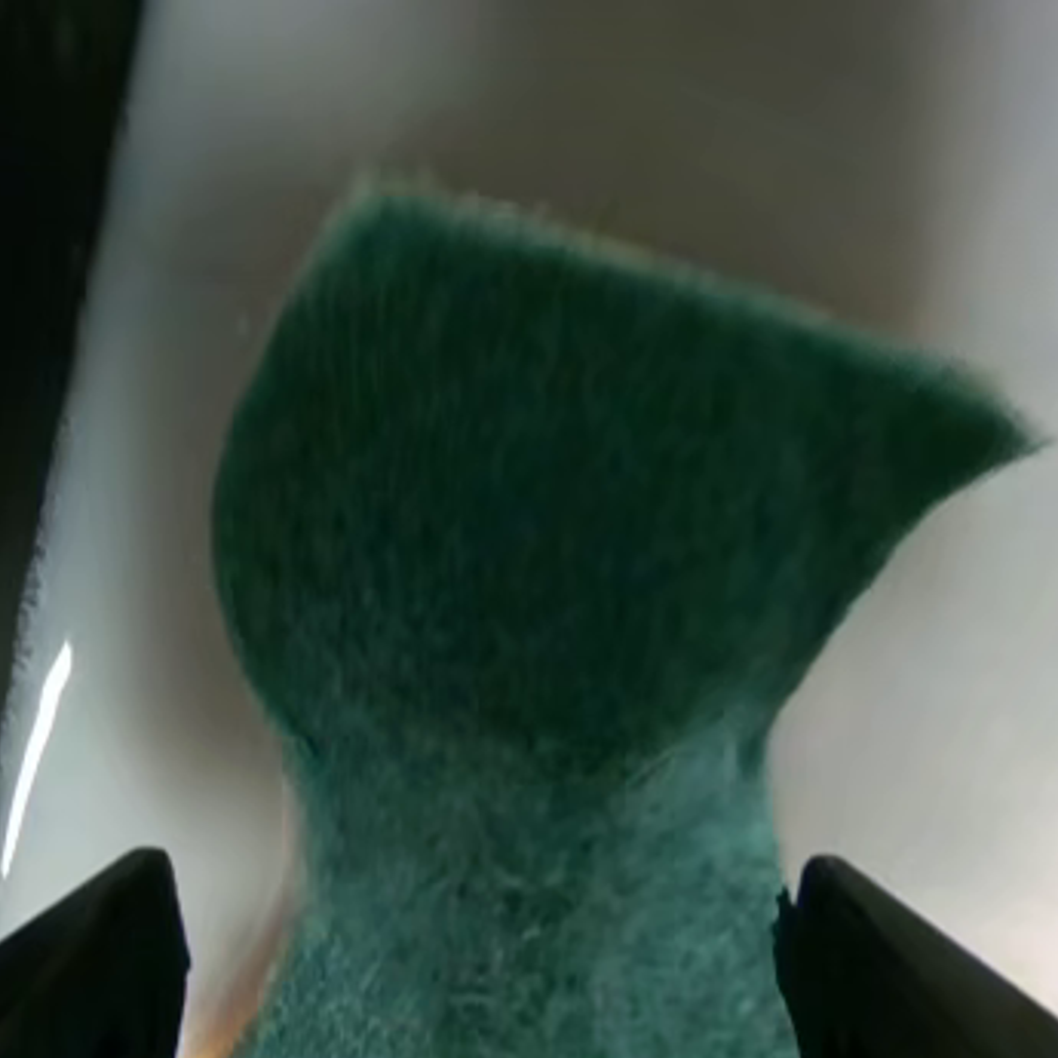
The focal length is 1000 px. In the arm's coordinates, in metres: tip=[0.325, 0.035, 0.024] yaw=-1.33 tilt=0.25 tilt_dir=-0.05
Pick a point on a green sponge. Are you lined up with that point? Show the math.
Green sponge: pixel (584, 470)
Spot straight below the gripper: (472, 885)
Gap right in the picture ≈ 0.008 m
Gap up in the picture ≈ 0.042 m
Picture right, in the arm's axes = (cos(yaw), sin(yaw)) = (cos(-1.33), sin(-1.33)) = (0.238, -0.971)
Picture up, in the arm's axes = (-sin(yaw), cos(yaw)) = (0.971, 0.238)
Move = gap right · picture right + gap up · picture up = 0.008 · (0.238, -0.971) + 0.042 · (0.971, 0.238) = (0.043, 0.002) m
Goal = tip + move = (0.325, 0.035) + (0.043, 0.002) = (0.368, 0.037) m
Length of the move = √(0.043² + 0.002²) = 0.043 m
Lined up (within 0.02 m)? 0.043 ≥ 0.02, so no
